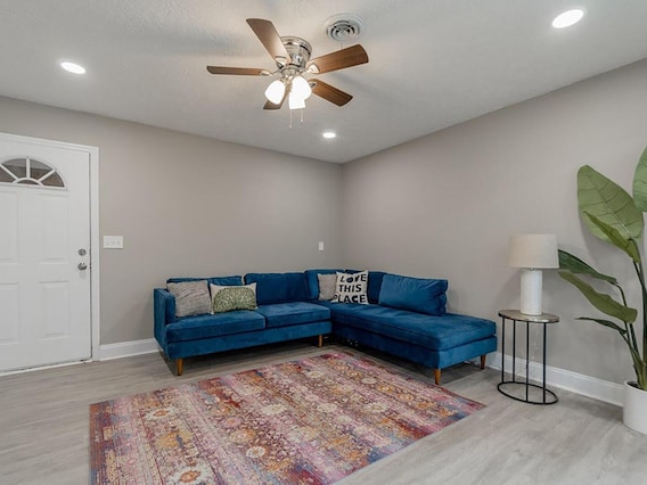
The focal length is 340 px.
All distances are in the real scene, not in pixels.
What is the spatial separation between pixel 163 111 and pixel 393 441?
351cm

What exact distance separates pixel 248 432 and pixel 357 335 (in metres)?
1.78

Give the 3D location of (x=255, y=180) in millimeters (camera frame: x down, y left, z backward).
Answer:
(-840, 916, -4647)

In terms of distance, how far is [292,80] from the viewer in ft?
7.45

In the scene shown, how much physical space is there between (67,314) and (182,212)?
154 cm

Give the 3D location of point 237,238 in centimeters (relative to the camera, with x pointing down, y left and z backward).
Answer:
(-5, 113, -450)

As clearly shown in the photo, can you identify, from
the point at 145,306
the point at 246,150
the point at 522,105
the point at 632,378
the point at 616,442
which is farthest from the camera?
the point at 246,150

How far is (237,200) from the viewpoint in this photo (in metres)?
4.49

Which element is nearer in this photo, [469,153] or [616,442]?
[616,442]

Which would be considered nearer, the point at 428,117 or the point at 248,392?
the point at 248,392

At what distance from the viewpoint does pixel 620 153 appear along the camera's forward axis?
2.61m

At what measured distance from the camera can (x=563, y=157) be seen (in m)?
2.92

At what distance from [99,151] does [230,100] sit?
1600 millimetres

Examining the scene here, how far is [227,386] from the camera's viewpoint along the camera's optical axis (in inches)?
116

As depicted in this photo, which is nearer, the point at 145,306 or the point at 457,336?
the point at 457,336

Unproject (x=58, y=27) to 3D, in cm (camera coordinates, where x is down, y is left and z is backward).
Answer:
(-134, 165, -215)

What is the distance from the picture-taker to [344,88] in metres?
2.92

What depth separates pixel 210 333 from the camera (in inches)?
130

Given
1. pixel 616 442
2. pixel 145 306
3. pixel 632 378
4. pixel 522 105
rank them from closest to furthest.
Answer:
pixel 616 442 < pixel 632 378 < pixel 522 105 < pixel 145 306

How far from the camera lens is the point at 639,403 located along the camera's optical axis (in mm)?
2216

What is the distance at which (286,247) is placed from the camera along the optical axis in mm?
4937

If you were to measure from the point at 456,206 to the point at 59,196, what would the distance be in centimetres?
412

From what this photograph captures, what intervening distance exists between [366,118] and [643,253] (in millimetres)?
2601
